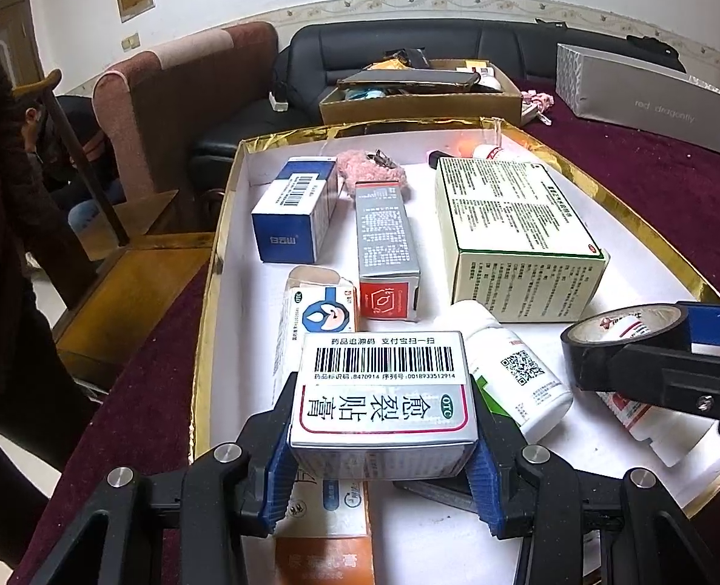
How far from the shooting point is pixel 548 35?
3.647 ft

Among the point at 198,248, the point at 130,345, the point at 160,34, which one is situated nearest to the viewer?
the point at 130,345

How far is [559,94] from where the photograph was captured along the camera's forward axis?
511 millimetres

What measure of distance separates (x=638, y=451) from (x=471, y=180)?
0.163m

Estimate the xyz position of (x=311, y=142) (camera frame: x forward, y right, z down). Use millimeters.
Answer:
(274, -39, -117)

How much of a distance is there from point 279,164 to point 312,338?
0.673ft

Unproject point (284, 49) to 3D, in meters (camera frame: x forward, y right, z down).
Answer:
(1.416, -0.358, -1.101)

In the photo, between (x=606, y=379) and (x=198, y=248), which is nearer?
(x=606, y=379)

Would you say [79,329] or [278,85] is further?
[278,85]

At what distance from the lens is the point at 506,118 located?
31.2 cm

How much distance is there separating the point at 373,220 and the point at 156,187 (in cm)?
117.5

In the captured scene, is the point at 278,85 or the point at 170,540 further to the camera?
the point at 278,85

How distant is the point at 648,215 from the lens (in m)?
0.244

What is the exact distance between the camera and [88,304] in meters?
0.677

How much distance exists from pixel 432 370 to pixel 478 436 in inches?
0.84

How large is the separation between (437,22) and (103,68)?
2.176 metres

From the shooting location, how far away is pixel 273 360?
0.165 metres

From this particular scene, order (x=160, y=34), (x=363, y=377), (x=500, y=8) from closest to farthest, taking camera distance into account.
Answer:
(x=363, y=377) < (x=500, y=8) < (x=160, y=34)

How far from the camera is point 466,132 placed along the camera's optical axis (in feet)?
0.942

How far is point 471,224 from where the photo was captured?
6.44 inches

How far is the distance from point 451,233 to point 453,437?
10.7cm

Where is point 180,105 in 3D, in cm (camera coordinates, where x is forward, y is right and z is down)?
(107.4, -63.0, -64.4)

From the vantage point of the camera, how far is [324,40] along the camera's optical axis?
4.334 feet
